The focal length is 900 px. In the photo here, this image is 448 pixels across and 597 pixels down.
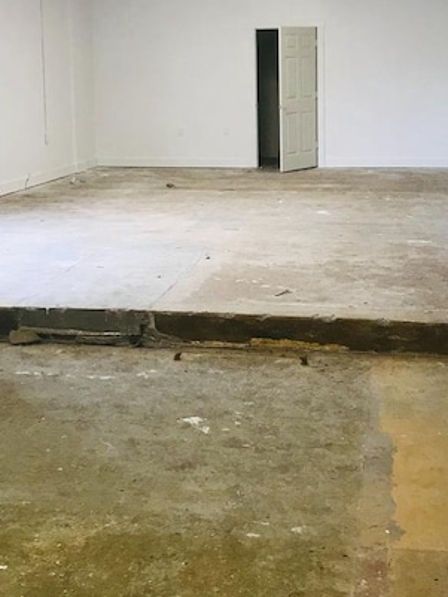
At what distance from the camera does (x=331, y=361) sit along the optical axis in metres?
4.66

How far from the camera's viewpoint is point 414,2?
36.5 feet

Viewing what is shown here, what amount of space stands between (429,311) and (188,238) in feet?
8.51

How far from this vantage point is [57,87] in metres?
10.7

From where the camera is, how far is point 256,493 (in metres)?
3.27

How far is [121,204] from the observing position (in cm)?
885

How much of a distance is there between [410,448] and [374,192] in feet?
20.1

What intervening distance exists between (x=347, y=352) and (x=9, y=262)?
261 cm

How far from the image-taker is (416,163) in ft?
38.1

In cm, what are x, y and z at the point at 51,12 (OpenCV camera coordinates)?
(-205, -339, 1036)

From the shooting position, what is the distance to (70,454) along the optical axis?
3.62 metres

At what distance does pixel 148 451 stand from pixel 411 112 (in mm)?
8868

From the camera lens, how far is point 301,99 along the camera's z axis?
11.3 metres

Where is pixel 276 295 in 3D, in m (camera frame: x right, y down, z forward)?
(0.30, -0.02, 5.21)

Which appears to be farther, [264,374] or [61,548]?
[264,374]

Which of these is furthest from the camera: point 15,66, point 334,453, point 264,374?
point 15,66

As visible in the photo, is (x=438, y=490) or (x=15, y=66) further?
(x=15, y=66)

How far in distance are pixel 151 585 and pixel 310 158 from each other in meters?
9.48

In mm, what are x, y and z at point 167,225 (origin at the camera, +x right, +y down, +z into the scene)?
(-480, -626, 7597)

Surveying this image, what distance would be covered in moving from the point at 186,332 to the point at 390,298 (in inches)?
46.6

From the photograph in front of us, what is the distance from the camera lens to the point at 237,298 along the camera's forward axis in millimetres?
5139

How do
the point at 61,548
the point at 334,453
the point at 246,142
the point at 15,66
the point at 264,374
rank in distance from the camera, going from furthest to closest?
the point at 246,142 → the point at 15,66 → the point at 264,374 → the point at 334,453 → the point at 61,548

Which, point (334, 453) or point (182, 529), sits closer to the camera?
point (182, 529)
